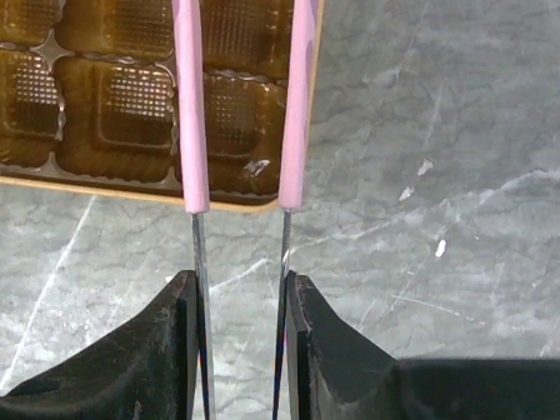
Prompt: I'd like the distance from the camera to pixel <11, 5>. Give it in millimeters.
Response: Measured from the camera, pixel <11, 5> is 222 millimeters away.

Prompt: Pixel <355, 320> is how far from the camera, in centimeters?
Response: In camera coordinates, pixel <355, 320> has a depth of 26.4 centimeters.

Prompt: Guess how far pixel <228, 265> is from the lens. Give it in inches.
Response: Pixel <228, 265> is at a depth of 10.1 inches.

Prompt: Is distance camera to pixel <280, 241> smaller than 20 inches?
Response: yes

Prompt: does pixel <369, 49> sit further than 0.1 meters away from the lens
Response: yes

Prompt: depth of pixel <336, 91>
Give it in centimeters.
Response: Seen from the camera, pixel <336, 91> lies at a depth of 24.5 centimeters.

